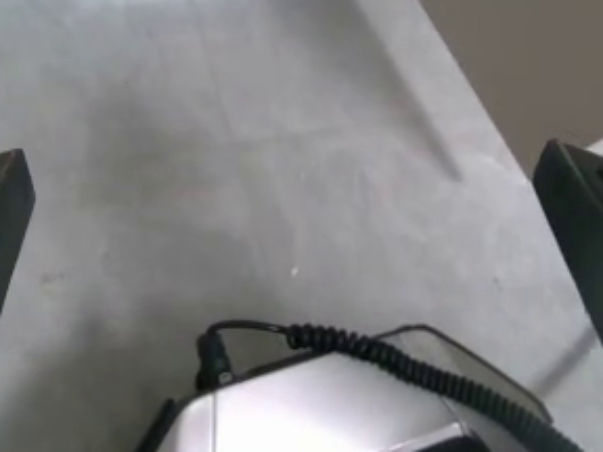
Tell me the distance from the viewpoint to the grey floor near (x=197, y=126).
About 90.5 centimeters.
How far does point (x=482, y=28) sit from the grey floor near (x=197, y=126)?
About 38.3 centimeters.
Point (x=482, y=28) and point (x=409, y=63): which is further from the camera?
Point (x=409, y=63).
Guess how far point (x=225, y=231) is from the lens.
About 87.3 centimeters.
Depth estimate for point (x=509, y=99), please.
About 87.4 centimeters.
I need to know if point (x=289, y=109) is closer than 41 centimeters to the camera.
No.
